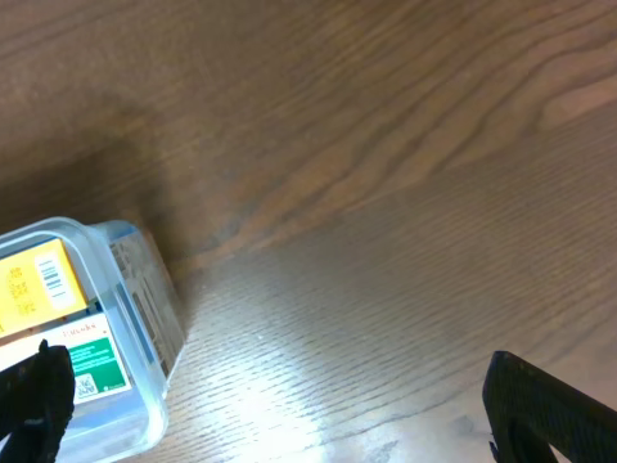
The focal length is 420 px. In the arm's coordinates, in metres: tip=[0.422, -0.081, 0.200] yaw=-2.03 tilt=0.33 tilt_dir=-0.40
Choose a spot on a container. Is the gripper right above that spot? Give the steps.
Container: pixel (117, 426)
Going straight down, the gripper lands at: (285, 249)
Error right in the picture ≈ -0.101 m
Error up in the picture ≈ -0.102 m
Picture right, in the arm's axes = (cos(yaw), sin(yaw)) = (cos(-2.03), sin(-2.03)) = (-0.443, -0.896)
Picture up, in the arm's axes = (-sin(yaw), cos(yaw)) = (0.896, -0.443)
Move = error right · picture right + error up · picture up = -0.101 · (-0.443, -0.896) + (-0.102) · (0.896, -0.443) = (-0.047, 0.136) m
Goal = tip + move = (0.422, -0.081) + (-0.047, 0.136) = (0.375, 0.055) m
Distance to move = √((-0.047)² + 0.136²) = 0.144 m
Lined up (within 0.02 m)? 0.144 ≥ 0.02, so no
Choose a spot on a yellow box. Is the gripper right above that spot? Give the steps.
Yellow box: pixel (12, 295)
Going straight down, the gripper lands at: (285, 249)
Error right in the picture ≈ -0.144 m
Error up in the picture ≈ -0.013 m
Picture right, in the arm's axes = (cos(yaw), sin(yaw)) = (cos(-2.03), sin(-2.03)) = (-0.443, -0.896)
Picture up, in the arm's axes = (-sin(yaw), cos(yaw)) = (0.896, -0.443)
Move = error right · picture right + error up · picture up = -0.144 · (-0.443, -0.896) + (-0.013) · (0.896, -0.443) = (0.052, 0.135) m
Goal = tip + move = (0.422, -0.081) + (0.052, 0.135) = (0.474, 0.054) m
Distance to move = √(0.052² + 0.135²) = 0.145 m
Lined up (within 0.02 m)? 0.145 ≥ 0.02, so no
